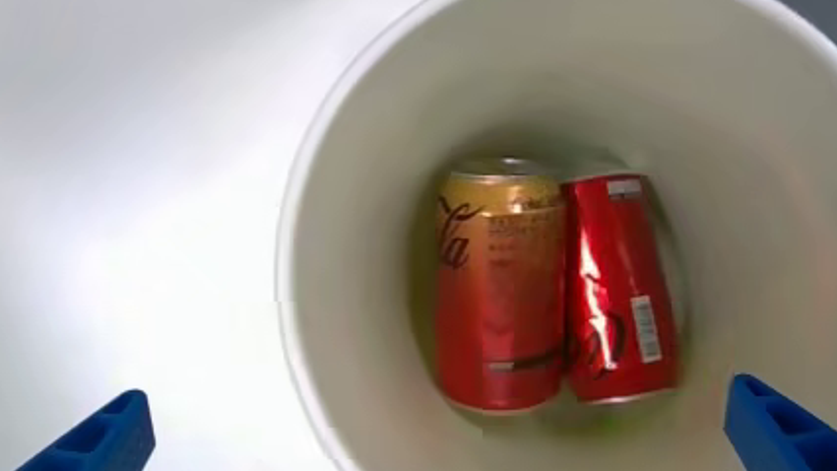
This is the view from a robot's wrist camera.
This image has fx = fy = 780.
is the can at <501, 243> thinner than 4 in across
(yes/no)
Yes.
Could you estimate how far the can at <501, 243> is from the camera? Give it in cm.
Roughly 36.8 cm from the viewpoint.
